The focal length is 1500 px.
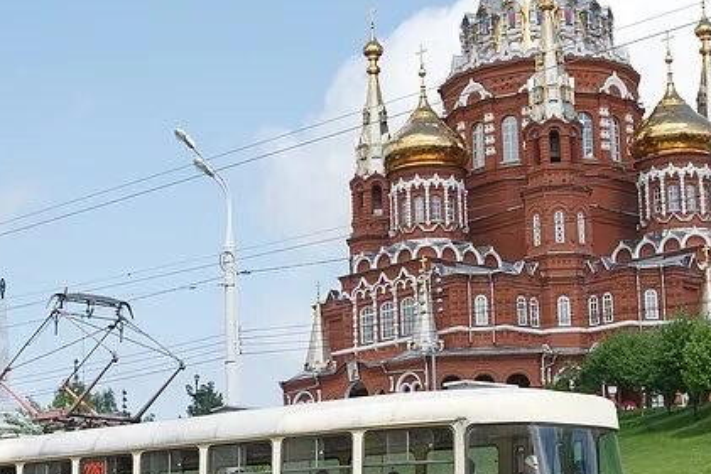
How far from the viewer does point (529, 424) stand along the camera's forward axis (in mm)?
17047

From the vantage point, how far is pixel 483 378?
77139 mm

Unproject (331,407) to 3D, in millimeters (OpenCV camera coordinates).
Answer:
(-294, 2103, 18519)

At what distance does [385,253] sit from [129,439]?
5938 centimetres

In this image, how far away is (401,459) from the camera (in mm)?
17572

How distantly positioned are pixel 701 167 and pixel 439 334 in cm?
1689

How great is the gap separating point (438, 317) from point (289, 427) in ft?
193

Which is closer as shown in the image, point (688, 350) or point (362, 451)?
point (362, 451)

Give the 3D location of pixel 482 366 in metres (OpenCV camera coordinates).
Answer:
(6.34, 6.53, 75.75)

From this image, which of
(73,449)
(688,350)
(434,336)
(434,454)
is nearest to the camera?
(434,454)

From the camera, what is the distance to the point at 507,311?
77.0m

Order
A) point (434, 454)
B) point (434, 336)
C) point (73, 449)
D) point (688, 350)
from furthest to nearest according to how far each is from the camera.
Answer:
point (434, 336) → point (688, 350) → point (73, 449) → point (434, 454)

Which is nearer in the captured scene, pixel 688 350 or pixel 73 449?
pixel 73 449

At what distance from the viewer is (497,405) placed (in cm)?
1706

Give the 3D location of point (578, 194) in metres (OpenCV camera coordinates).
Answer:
(11.80, -2.23, 80.35)

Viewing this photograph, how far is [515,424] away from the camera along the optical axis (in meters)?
17.0

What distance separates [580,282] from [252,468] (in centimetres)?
6075

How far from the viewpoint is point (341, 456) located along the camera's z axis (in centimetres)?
1807

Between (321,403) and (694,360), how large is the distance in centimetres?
4544

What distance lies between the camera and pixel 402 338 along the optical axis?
77633 millimetres

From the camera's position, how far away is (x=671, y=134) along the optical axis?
80463 mm

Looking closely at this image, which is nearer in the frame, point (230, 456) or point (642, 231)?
point (230, 456)

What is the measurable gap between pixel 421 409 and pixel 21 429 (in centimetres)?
2662
